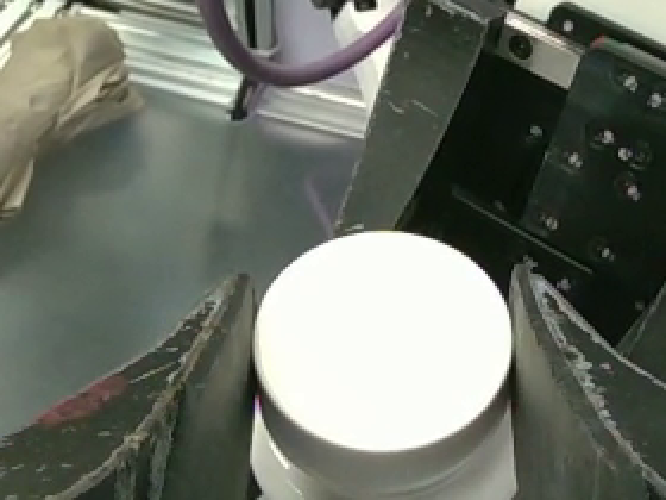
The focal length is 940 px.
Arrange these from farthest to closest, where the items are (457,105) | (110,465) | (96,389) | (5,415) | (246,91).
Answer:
(246,91) → (5,415) → (457,105) → (96,389) → (110,465)

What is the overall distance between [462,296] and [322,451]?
1.22 inches

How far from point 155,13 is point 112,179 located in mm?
231

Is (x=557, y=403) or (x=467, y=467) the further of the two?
(x=467, y=467)

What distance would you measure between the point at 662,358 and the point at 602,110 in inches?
2.12

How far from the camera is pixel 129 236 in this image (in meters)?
0.765

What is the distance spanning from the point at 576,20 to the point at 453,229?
5.8 cm

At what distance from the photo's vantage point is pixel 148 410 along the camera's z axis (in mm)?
94

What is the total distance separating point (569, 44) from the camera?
20.6cm

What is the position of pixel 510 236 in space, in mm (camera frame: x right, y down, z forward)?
(42, -3, 221)

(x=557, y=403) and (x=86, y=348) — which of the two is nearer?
(x=557, y=403)

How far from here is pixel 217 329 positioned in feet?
0.390

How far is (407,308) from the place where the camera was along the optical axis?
5.52 inches

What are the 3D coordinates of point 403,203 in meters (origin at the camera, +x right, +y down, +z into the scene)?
(0.016, -0.010, 0.205)

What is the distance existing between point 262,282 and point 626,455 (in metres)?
0.662

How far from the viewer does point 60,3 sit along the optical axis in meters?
0.955

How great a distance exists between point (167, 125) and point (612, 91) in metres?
0.688

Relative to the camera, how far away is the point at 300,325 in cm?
13.9

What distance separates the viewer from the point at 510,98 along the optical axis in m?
0.217

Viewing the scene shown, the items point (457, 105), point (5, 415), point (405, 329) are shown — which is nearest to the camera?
point (405, 329)

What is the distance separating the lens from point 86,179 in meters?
0.803

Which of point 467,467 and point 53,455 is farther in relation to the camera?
point 467,467

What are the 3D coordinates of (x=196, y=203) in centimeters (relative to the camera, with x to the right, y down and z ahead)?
(-11.2, -4.0, 78.7)
